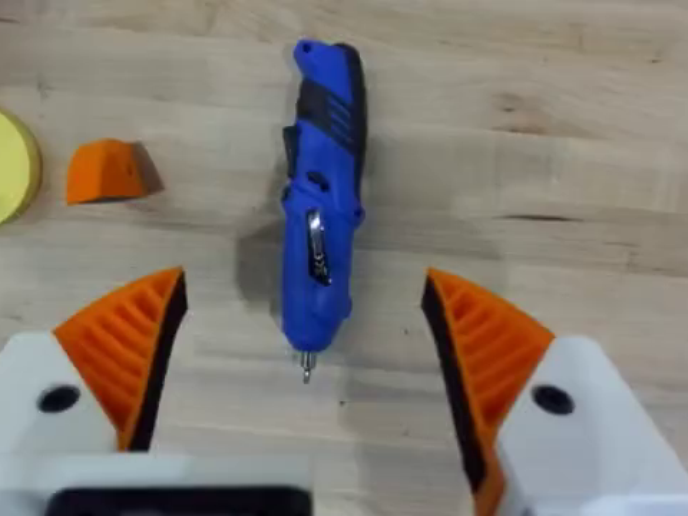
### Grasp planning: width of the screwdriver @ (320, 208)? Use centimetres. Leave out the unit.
5.4

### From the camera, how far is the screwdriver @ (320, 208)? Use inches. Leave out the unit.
13.4

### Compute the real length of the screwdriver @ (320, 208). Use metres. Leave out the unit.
0.202

